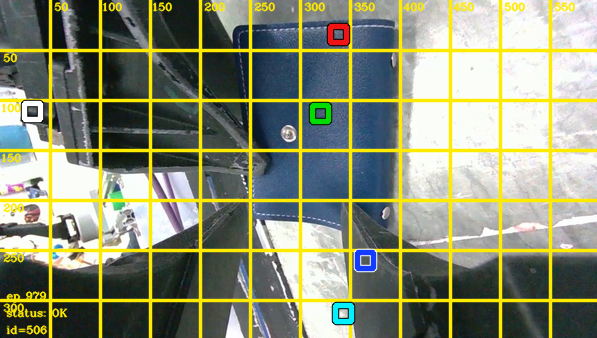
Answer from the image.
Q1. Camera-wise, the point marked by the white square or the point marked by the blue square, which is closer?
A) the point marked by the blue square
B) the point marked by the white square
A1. A

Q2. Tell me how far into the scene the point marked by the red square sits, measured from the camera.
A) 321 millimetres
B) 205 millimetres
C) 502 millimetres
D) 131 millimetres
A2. D

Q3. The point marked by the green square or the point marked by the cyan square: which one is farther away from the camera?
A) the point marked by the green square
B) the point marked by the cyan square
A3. B

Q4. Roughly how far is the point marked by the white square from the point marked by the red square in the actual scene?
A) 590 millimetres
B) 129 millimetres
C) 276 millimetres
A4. B

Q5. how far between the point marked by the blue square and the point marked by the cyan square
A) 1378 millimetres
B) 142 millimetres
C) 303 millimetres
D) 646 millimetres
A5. B

